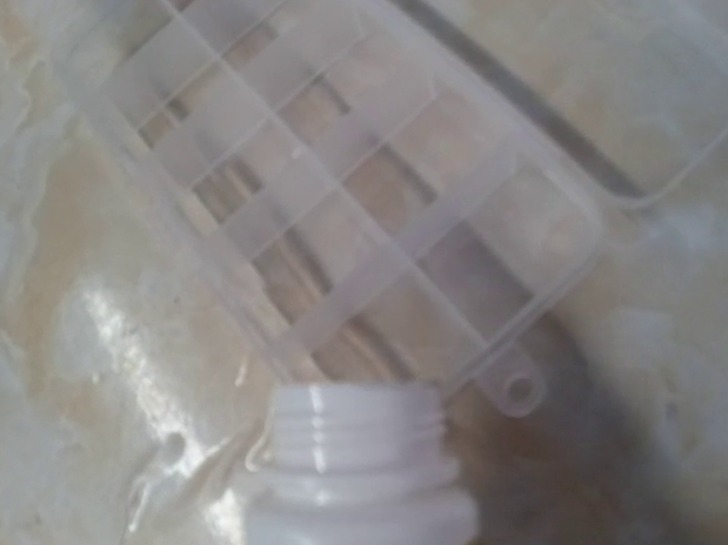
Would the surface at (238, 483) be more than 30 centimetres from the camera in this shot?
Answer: Nope.
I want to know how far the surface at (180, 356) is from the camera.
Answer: 13.7 centimetres.
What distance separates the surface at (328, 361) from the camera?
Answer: 12.8 centimetres.
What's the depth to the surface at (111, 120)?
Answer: 15.5 centimetres.
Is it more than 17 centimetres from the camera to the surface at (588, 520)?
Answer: Nope.
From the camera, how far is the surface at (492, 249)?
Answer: 12.4 centimetres.
